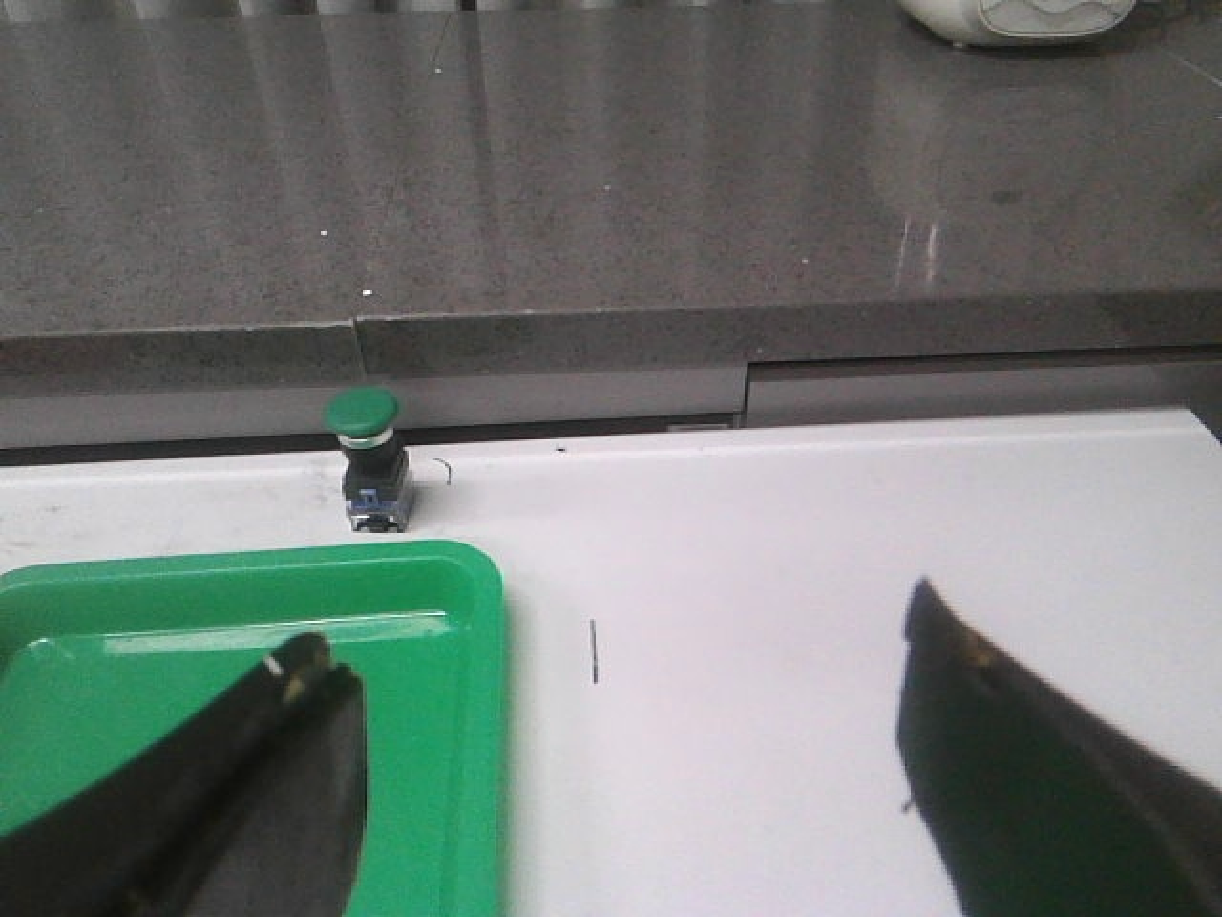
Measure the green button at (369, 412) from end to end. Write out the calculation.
Real size ≈ 3.7 cm
Edges: (325, 412), (396, 412)
Apparent size = 396 − 325 = 71 px
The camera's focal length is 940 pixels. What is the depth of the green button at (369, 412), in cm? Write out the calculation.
Distance from the camera = focal length × real size / apparent size = 940 × 3.7 / 71 = 49.0 cm
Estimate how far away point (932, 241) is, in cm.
58.8
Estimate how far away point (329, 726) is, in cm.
10.7
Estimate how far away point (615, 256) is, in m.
0.58
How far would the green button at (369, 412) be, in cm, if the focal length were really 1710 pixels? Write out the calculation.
Distance from the camera = focal length × real size / apparent size = 1710 × 3.7 / 71 = 89.1 cm
